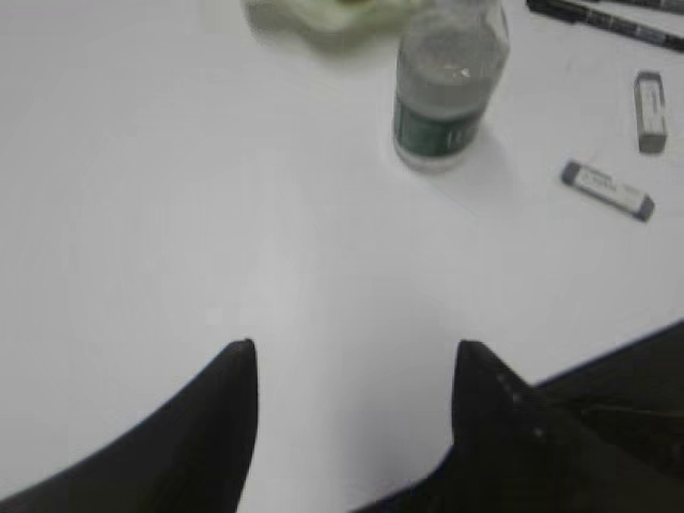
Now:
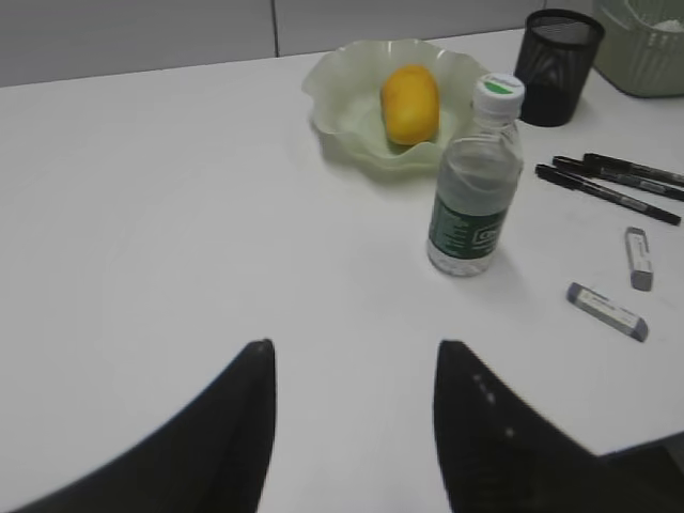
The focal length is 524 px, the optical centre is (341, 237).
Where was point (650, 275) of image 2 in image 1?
[663, 136]
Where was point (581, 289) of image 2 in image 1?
[579, 168]
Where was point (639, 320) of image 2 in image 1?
[645, 198]
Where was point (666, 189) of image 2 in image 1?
out of view
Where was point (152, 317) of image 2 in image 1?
[87, 285]
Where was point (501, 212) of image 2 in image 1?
[480, 108]
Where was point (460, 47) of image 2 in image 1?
out of view
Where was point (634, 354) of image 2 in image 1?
[636, 242]
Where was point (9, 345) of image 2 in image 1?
out of view
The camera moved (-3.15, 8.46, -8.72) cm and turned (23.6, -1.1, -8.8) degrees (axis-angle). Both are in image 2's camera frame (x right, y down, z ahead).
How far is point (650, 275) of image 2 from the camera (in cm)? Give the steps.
In image 1: (663, 136)
Lens distortion: small
With the camera's turn undone = (663, 136) rotated by (-23.6, 1.1, 8.8) degrees = (681, 408)
Shift in y = 408 − 275 = 133 px
Pixels from centre = 408 − 237 = 171 px
Depth = (focal length × move down − pixels from centre × move ahead) ÷ shift = (524 × 8.46 − 171 × (-8.72)) ÷ 133 = (4433.04 − (-1491.12)) ÷ 133 = 5924.16 ÷ 133 = 44.5 cm
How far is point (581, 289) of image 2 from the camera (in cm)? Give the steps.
In image 1: (579, 168)
Lens distortion: small
With the camera's turn undone = (579, 168) rotated by (-23.6, 1.1, 8.8) degrees = (594, 429)
Shift in y = 429 − 289 = 140 px
Pixels from centre = 429 − 237 = 192 px
Depth = (focal length × move down − pixels from centre × move ahead) ÷ shift = (524 × 8.46 − 192 × (-8.72)) ÷ 140 = (4433.04 − (-1674.24)) ÷ 140 = 6107.28 ÷ 140 = 43.6 cm
